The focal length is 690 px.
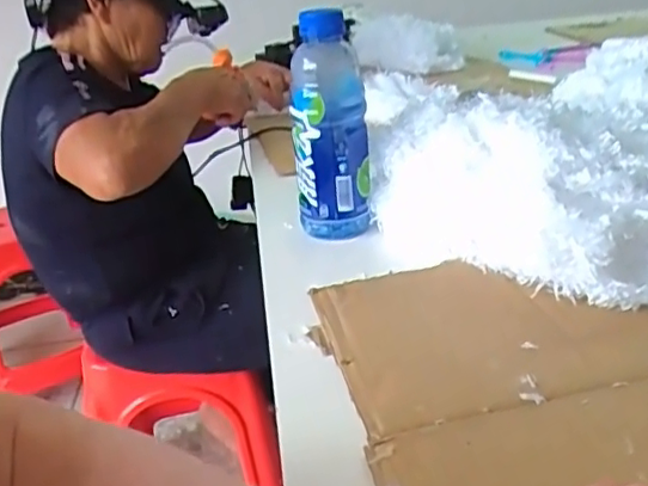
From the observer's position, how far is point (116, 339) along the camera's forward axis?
1103 millimetres

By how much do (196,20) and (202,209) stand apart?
34.0 centimetres

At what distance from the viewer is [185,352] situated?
44.06 inches

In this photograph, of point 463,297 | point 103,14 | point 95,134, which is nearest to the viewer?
point 463,297

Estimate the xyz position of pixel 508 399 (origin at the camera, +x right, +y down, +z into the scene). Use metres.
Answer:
(0.115, 0.097, 0.427)

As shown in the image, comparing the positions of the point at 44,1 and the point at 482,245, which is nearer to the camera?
the point at 482,245

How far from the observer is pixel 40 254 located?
106.9cm

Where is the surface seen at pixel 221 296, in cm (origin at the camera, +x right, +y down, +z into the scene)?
(-15.8, 8.3, 107.0)

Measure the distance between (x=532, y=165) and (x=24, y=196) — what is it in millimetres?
792

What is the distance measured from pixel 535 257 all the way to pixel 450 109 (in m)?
0.177

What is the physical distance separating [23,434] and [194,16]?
3.524 feet

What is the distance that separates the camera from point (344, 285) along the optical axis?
0.587 m

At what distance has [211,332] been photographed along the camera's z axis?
1.103m

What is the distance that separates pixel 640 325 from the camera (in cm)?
49.1

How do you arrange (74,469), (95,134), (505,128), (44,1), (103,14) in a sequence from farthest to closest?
(44,1) → (103,14) → (95,134) → (505,128) → (74,469)

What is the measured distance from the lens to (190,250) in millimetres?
1290

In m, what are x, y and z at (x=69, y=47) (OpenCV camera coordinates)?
(-0.407, -0.314, 1.104)

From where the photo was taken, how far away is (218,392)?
1162 mm

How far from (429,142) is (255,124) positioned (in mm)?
605

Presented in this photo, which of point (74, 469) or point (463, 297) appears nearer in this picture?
point (74, 469)

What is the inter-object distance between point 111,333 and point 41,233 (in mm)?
191

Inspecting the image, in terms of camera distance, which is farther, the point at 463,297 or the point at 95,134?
the point at 95,134

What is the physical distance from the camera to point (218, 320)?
109.3 cm
